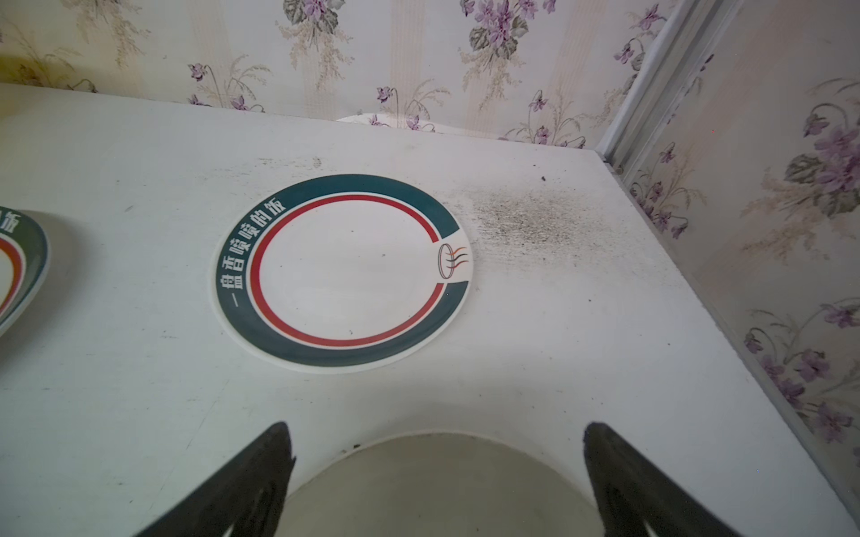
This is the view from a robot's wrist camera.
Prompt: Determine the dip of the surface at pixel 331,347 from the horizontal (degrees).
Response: 23 deg

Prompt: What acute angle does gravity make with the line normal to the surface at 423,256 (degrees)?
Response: 8 deg

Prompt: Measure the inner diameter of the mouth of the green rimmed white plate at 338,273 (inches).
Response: 7in

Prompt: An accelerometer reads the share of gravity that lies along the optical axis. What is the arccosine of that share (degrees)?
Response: 42 deg

